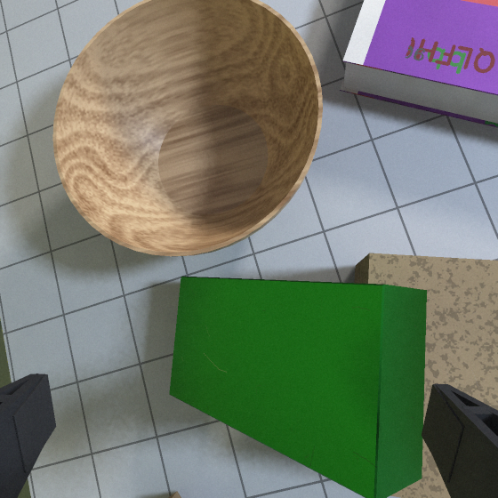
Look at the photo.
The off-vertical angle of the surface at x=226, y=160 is 90°.
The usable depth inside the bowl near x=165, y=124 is 5.8 cm.
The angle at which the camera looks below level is 77°.
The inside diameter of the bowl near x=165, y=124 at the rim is 13.5 cm.
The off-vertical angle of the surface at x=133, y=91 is 32°.
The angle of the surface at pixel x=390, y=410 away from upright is 39°.
